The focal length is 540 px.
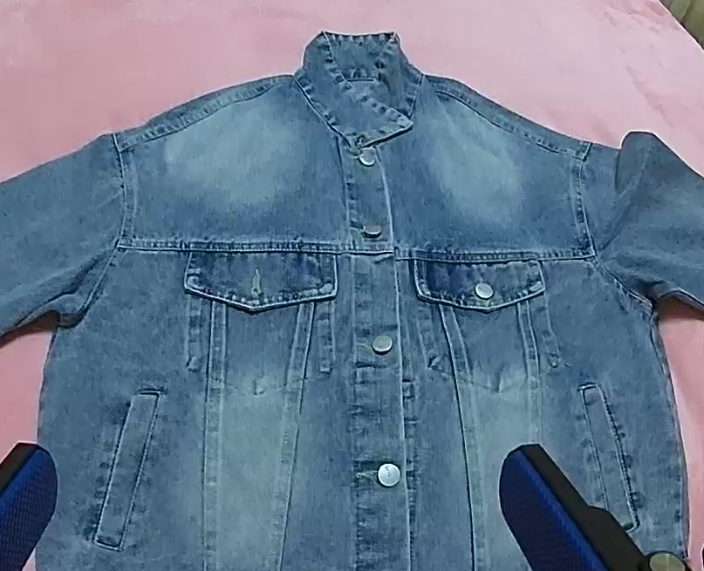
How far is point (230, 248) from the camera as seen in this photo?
46.8cm

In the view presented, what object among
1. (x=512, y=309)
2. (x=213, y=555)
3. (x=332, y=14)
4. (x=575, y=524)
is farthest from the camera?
(x=332, y=14)

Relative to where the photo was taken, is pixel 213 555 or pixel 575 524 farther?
pixel 213 555

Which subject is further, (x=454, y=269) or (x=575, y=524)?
(x=454, y=269)

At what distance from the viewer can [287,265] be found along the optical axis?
46.2cm

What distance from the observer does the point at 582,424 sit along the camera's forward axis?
1.337 feet

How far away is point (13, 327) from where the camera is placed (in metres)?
0.404

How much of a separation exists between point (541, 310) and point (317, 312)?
202mm

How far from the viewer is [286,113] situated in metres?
0.557

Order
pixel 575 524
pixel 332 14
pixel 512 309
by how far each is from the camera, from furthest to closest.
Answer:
1. pixel 332 14
2. pixel 512 309
3. pixel 575 524

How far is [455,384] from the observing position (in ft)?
1.380

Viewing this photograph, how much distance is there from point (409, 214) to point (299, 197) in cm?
10.5

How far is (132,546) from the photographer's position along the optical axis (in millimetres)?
334

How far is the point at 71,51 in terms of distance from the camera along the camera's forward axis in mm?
625

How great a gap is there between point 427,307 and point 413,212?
0.102m

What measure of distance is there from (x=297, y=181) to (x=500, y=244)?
0.204 meters

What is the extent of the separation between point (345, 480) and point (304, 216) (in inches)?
9.44

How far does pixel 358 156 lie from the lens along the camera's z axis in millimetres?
539

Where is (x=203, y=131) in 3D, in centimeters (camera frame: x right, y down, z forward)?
(-15.4, -16.6, 54.2)

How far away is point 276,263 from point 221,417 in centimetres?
14.4

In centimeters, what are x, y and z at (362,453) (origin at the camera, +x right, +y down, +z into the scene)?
(1.0, 12.4, 38.5)

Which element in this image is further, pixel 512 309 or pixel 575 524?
pixel 512 309

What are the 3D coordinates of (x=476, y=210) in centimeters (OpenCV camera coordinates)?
(12.5, -7.4, 52.5)
